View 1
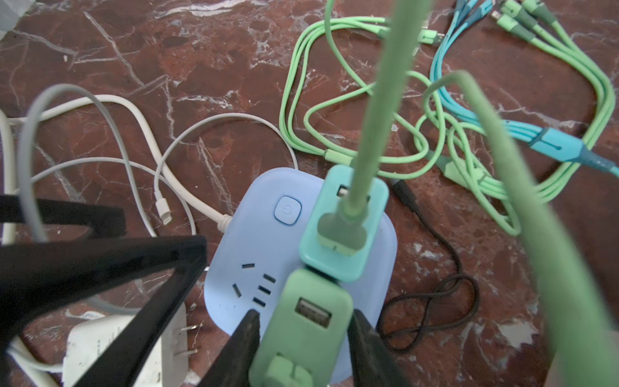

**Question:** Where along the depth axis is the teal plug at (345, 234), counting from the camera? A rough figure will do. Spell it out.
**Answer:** Seven centimetres

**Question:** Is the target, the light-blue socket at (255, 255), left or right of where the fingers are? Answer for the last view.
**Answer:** Left

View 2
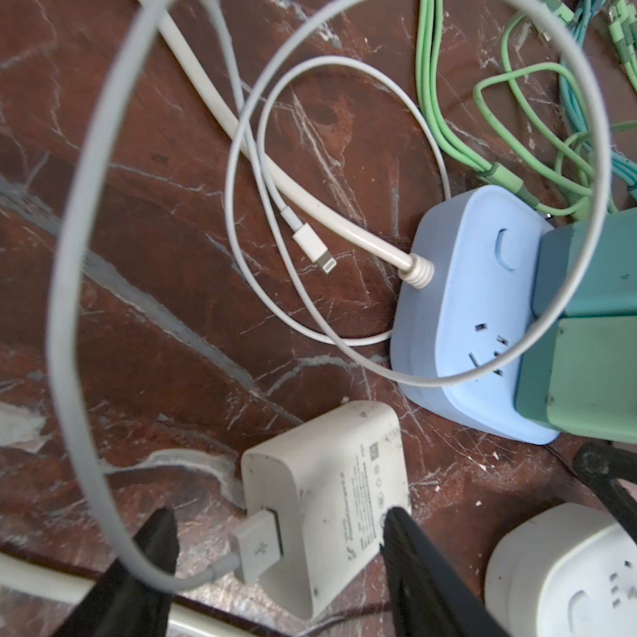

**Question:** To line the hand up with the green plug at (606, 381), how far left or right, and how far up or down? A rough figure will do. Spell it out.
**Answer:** Twelve centimetres right, one centimetre up

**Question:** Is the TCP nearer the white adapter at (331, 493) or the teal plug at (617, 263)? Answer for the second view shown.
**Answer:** The white adapter

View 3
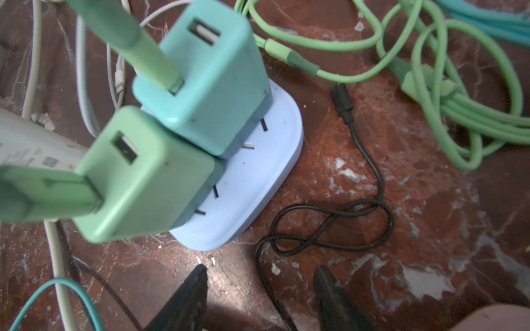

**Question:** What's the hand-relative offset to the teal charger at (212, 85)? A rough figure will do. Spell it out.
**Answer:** One centimetre left, eight centimetres up, zero centimetres back

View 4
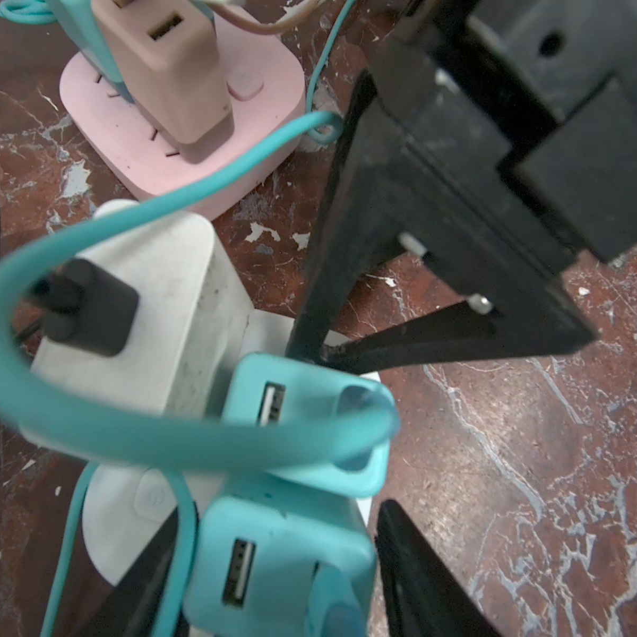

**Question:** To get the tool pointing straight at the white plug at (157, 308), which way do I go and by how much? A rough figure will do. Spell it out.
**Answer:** Three centimetres left, five centimetres up

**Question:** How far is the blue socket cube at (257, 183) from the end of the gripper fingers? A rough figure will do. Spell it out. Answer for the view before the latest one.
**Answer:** Four centimetres

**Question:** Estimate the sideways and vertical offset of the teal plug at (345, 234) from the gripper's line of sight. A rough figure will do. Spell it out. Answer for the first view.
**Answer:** Two centimetres right, four centimetres up

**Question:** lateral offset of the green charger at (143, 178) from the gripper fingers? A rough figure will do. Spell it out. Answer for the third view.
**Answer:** Three centimetres left

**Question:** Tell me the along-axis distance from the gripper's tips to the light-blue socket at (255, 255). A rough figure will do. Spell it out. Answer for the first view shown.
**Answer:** Four centimetres

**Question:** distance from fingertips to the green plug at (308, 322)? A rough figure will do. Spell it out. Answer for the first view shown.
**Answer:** Two centimetres

